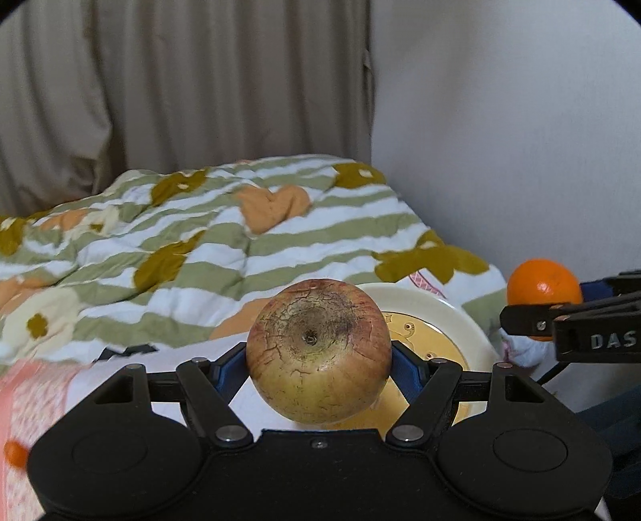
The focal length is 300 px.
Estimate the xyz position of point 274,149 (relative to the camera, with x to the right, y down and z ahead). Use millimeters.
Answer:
(-213, -596, 1276)

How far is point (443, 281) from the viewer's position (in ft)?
1.638

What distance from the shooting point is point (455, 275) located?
50.0cm

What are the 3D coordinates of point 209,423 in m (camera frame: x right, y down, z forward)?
(-0.028, 0.036, 0.065)

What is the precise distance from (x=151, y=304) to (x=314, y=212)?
0.499 metres

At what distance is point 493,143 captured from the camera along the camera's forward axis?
0.633 metres

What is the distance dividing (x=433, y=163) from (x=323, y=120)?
61.6cm

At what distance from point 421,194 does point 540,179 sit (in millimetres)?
507

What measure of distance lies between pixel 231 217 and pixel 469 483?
75.1 centimetres

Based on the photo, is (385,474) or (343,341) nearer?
(385,474)

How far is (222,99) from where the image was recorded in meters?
1.029

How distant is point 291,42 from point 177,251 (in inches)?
38.07

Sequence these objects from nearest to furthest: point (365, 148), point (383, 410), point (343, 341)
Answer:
1. point (343, 341)
2. point (383, 410)
3. point (365, 148)

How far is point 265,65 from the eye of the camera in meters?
0.978

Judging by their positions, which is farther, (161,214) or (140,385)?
(161,214)

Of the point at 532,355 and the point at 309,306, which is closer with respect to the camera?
the point at 309,306

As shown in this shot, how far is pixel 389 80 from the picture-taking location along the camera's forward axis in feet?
3.114

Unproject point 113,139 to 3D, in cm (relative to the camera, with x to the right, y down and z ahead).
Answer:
(-85.9, -58.1, 92.0)

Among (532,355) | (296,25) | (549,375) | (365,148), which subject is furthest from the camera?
(365,148)

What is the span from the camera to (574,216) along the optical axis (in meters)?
0.469

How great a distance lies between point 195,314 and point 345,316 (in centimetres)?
47.2

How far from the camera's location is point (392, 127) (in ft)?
3.416

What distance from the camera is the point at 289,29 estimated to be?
891 millimetres
